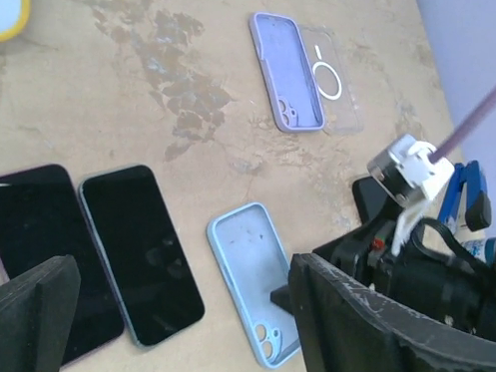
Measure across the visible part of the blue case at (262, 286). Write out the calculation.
Real span ≈ 15.5 cm
Endpoints: (232, 210), (291, 357)
Span in the image = √((291 − 232)² + (357 − 210)²) = 158 px
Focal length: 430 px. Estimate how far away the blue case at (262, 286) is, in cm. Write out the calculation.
Distance = focal length × real span / span in the image = 430 × 15.5 / 158 = 42.2 cm
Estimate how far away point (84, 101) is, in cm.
37.2
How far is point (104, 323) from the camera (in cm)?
32.6
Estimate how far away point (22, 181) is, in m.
0.321
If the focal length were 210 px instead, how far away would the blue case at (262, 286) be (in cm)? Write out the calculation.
Distance = focal length × real span / span in the image = 210 × 15.5 / 158 = 20.6 cm
